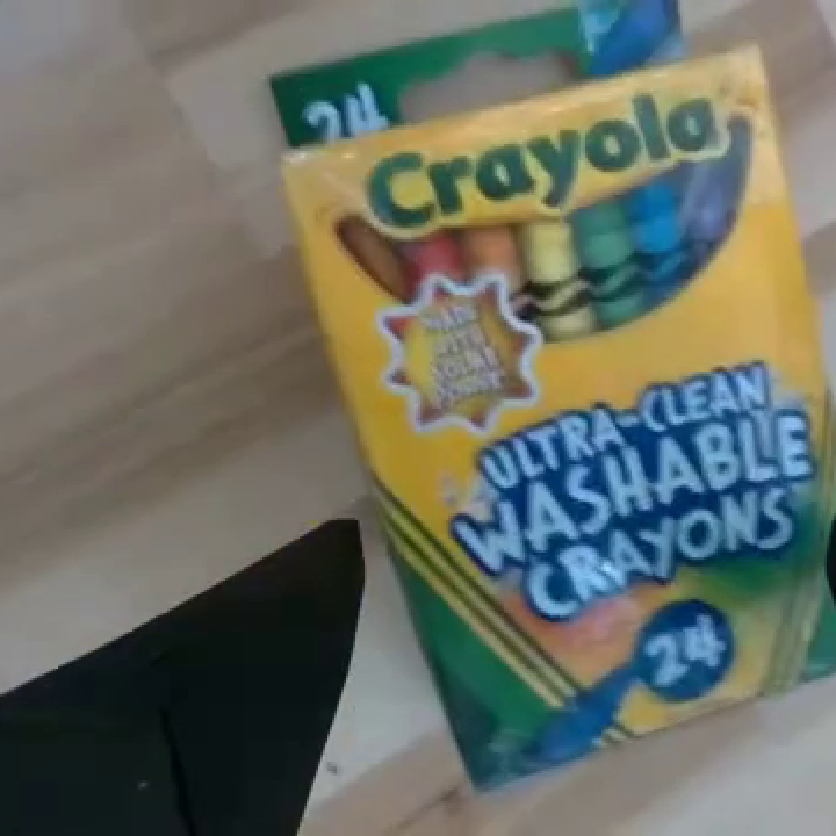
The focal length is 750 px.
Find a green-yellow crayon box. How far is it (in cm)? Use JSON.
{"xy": [560, 398], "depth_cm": 10.1}
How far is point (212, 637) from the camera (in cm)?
7.0
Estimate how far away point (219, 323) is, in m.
0.136
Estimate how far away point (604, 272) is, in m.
0.100
